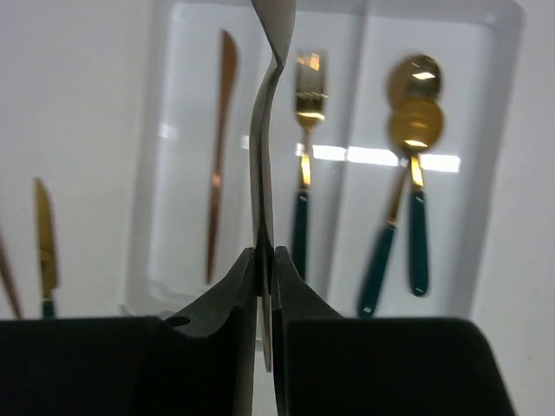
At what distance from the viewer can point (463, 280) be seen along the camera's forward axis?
266 millimetres

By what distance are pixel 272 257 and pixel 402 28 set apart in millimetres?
226

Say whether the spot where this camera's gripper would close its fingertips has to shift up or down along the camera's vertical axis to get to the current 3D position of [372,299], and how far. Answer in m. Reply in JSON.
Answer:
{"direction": "down", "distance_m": 0.053}

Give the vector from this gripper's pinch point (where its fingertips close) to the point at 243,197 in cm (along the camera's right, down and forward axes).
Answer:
(-2.5, -3.0, 14.0)

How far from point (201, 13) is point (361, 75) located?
141 mm

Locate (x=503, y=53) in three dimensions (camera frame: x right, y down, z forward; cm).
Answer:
(16.6, -11.7, 25.1)

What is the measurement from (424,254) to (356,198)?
6.9 cm

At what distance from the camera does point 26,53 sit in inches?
12.01

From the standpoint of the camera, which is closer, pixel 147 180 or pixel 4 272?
pixel 147 180

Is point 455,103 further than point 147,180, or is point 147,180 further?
point 147,180

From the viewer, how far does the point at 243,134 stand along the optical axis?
284 millimetres

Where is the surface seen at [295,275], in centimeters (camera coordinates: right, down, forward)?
(0.5, 2.1, 10.9)

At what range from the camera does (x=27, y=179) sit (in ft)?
1.041

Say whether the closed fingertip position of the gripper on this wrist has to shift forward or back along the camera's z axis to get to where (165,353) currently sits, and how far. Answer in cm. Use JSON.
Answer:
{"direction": "back", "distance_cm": 11.6}

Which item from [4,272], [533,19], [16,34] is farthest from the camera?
[4,272]

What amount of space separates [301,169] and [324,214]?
4.2 centimetres

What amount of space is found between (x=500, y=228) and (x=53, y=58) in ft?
1.339

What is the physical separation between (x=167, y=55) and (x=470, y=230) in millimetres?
285

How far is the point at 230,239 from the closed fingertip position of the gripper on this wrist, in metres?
0.149

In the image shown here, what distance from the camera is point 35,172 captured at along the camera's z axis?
316mm

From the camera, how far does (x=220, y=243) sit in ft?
0.967

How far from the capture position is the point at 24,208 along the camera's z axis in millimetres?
320

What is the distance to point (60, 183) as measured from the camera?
31.4 cm

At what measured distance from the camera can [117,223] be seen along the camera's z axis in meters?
0.311

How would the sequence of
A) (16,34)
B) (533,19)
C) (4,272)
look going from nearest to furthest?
(533,19) < (16,34) < (4,272)

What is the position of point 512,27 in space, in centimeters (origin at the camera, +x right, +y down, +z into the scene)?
(16.9, -13.3, 24.6)

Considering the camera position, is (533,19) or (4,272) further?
(4,272)
